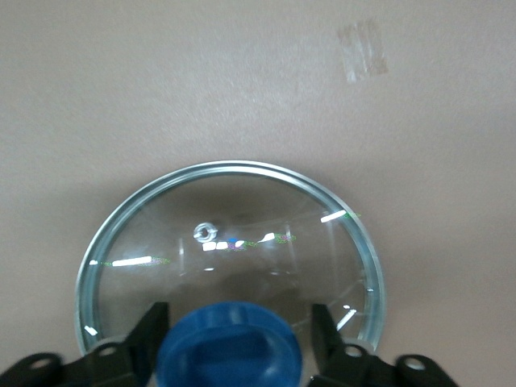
Q1. how far left-right is the lid at (250, 231) relative to the hand
In inches, please.
A1. right: 0.2 inches

Q2. Robot, how far forward along the gripper's pointing direction is the lid at (250, 231) from your fingertips? In inches, please.
A2. 0.5 inches

